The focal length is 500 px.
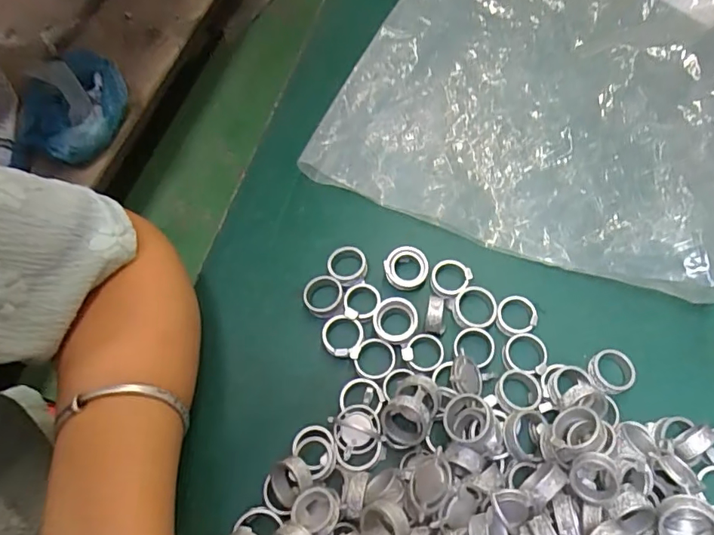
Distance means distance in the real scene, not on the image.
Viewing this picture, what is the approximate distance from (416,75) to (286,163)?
0.125m

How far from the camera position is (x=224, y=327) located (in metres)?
0.331

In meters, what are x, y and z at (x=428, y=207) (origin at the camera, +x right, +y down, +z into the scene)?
(0.051, -0.042, 0.347)

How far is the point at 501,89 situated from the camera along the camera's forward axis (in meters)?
0.391

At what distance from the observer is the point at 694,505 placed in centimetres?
21.9

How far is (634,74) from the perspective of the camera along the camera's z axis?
0.363 m

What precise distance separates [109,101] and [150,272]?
0.967 meters

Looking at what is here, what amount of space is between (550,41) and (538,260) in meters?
0.207

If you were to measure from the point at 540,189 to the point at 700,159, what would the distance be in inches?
4.10

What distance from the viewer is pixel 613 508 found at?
0.229 metres

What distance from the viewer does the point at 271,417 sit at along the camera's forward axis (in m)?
0.299

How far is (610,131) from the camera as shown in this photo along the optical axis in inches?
13.55

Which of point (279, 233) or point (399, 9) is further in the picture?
point (399, 9)

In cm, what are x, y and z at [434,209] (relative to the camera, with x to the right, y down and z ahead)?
(5.6, -4.1, 34.7)

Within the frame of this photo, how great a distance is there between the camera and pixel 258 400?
0.307 meters

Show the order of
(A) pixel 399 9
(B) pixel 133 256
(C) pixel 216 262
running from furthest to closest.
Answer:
(A) pixel 399 9 → (C) pixel 216 262 → (B) pixel 133 256

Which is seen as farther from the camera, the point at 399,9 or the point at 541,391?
the point at 399,9

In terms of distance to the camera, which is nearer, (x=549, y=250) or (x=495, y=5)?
(x=549, y=250)

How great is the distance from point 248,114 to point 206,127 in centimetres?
14.3

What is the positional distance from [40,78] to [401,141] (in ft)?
3.183

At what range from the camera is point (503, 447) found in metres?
0.267

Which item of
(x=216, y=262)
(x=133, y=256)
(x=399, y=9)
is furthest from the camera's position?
(x=399, y=9)

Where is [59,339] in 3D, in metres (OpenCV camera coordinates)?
(-0.146, 0.036, 0.264)
